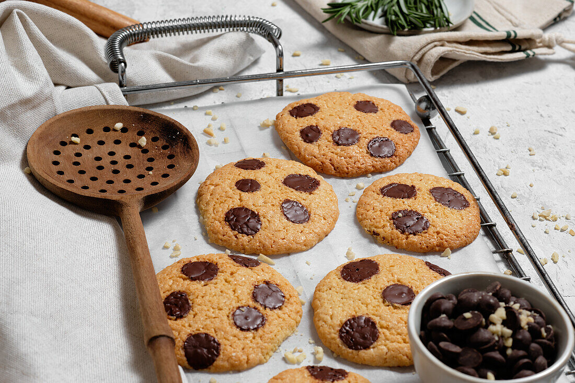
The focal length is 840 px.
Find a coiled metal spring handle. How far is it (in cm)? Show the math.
Position in the image: (191, 27)
Endpoints: (107, 42), (281, 34)
Span in the image = sqrt((281 - 107)^2 + (42 - 34)^2) = 174 px
Actual span ≈ 13.3 cm
Depth = focal length * actual span / span in the image = 840 * 13.3 / 174 = 64.2 cm
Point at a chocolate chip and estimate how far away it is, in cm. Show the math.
Position in the image: (358, 333)
Endpoints: (339, 335), (378, 330)
Span in the image = sqrt((378 - 339)^2 + (335 - 330)^2) = 39 px
Actual span ≈ 2.2 cm
Depth = focal length * actual span / span in the image = 840 * 2.2 / 39 = 47.4 cm
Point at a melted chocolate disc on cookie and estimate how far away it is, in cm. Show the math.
Position in the image: (326, 373)
Endpoints: (305, 367), (346, 376)
Span in the image = sqrt((346 - 305)^2 + (376 - 367)^2) = 42 px
Actual span ≈ 2.2 cm
Depth = focal length * actual span / span in the image = 840 * 2.2 / 42 = 44.0 cm
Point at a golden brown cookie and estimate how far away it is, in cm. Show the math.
Position in the image: (227, 310)
Endpoints: (162, 299), (298, 322)
Span in the image = sqrt((298 - 162)^2 + (322 - 299)^2) = 138 px
Actual span ≈ 7.8 cm
Depth = focal length * actual span / span in the image = 840 * 7.8 / 138 = 47.5 cm
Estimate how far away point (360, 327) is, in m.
0.466
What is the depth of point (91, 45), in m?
0.654
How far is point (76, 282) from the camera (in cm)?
47.7
